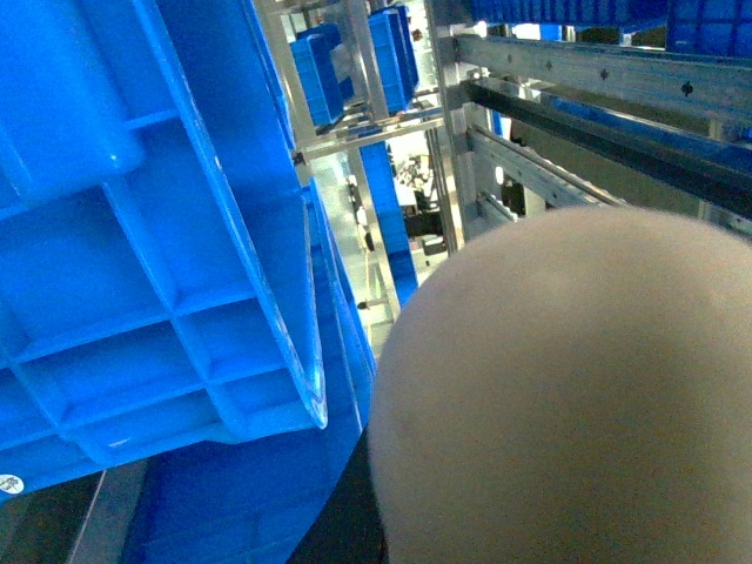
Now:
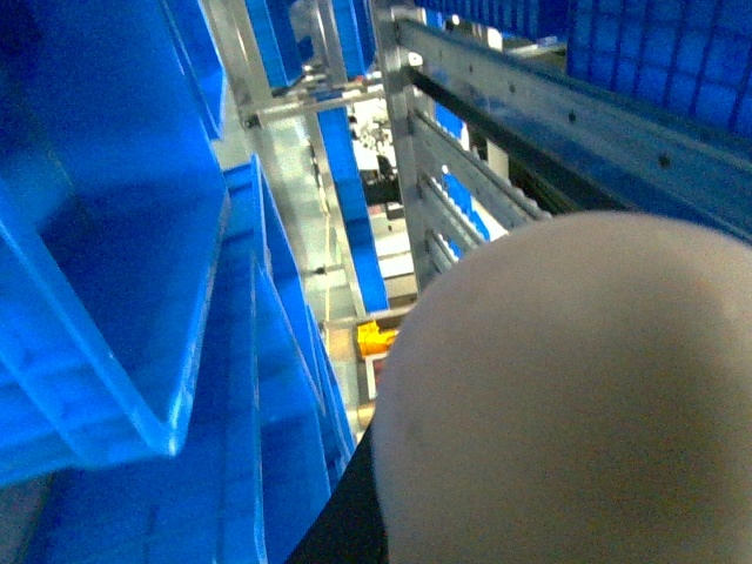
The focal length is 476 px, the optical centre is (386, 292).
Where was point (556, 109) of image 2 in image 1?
[664, 84]
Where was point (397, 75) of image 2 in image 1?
[456, 92]
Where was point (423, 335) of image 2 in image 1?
on the gripper
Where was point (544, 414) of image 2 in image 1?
on the gripper
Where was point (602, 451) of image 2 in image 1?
on the gripper
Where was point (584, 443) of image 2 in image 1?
on the gripper
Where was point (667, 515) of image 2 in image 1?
on the gripper
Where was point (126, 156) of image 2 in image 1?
hidden
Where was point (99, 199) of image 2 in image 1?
hidden
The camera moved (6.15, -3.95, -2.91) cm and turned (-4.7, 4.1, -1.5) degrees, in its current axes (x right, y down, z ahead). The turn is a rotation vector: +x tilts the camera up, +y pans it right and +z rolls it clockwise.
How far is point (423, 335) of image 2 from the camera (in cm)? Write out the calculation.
Same point in image 1: it moves with the camera, so can't triangulate
Estimated depth ≈ 7.7 cm
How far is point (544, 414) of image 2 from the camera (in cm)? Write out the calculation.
Same point in image 1: it moves with the camera, so can't triangulate
Estimated depth ≈ 6.2 cm
